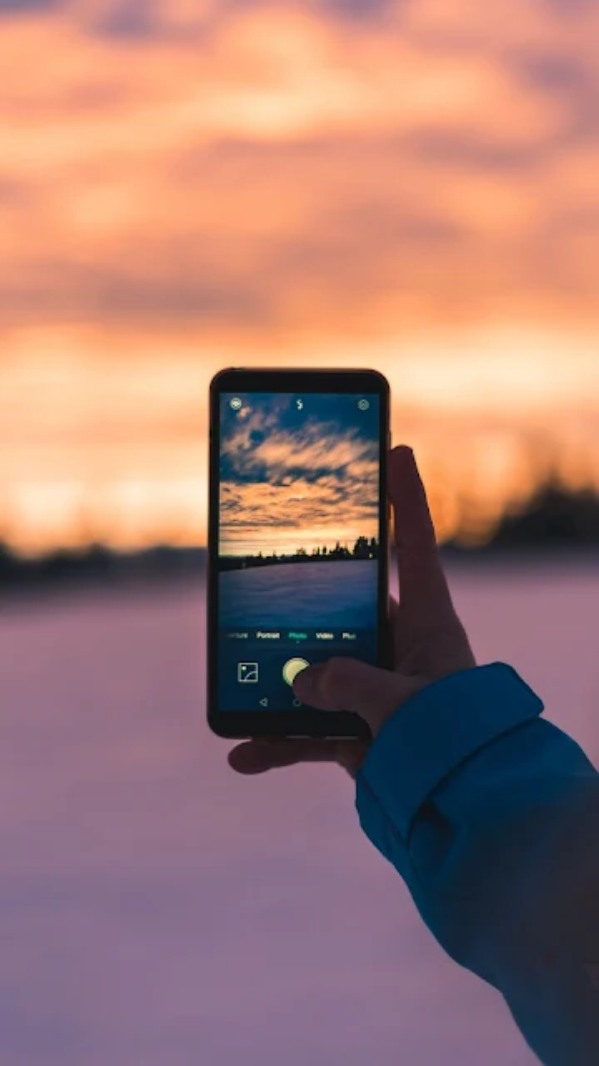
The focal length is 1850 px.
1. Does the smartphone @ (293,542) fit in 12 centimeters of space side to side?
Yes
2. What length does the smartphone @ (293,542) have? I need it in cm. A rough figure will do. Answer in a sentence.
Taking its longest dimension, the smartphone @ (293,542) measures about 15 centimeters.
